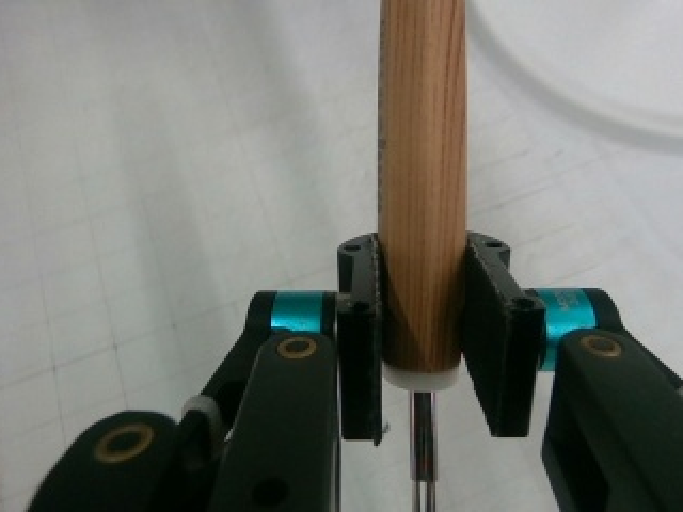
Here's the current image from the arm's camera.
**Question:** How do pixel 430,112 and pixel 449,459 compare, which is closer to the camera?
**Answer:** pixel 430,112

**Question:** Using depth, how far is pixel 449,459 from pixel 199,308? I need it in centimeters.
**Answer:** 11.0 centimetres

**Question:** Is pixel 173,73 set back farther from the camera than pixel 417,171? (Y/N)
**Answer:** Y

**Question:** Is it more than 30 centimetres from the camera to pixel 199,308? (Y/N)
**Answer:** N

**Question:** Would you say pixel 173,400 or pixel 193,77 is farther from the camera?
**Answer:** pixel 193,77

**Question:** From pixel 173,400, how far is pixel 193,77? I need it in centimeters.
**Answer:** 15.0 centimetres

